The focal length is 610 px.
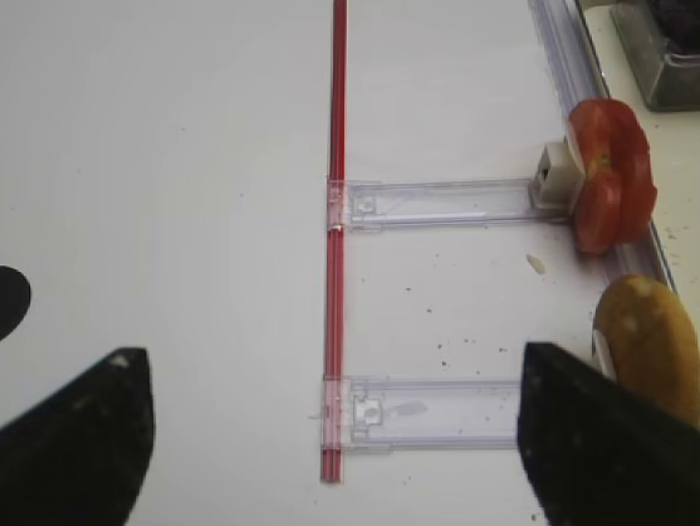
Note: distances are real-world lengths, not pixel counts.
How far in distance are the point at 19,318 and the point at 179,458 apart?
0.144 m

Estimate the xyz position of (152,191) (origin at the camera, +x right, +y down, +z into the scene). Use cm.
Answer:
(-13.9, -5.0, 42.9)

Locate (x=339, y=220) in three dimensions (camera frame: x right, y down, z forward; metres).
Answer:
(-0.007, -0.028, 0.405)

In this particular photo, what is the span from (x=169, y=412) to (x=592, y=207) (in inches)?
10.30

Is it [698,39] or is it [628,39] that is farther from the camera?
[628,39]

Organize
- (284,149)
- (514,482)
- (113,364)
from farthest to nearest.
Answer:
(284,149) > (514,482) > (113,364)

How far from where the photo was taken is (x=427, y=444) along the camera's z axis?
326 mm

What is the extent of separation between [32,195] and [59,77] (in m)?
0.125

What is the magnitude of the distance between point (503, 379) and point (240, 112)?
0.273 m

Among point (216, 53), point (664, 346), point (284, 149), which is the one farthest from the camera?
point (216, 53)

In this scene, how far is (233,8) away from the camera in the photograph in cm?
53.4

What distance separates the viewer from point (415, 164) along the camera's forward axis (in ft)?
1.399

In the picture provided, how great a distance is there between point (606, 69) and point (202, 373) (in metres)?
0.359

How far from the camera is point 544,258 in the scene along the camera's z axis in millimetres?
381

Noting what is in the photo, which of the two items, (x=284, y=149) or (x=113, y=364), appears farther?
(x=284, y=149)

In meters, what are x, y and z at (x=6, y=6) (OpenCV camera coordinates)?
(-0.317, -0.237, 0.559)

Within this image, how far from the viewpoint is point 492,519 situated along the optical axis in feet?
1.003

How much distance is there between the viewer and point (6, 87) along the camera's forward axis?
49.8 cm

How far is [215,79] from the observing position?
1.594 ft

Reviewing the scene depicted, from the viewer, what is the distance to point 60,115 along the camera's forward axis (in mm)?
476

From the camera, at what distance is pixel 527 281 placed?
1.224 feet

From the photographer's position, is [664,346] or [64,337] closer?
[664,346]

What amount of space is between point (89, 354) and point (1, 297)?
79 mm
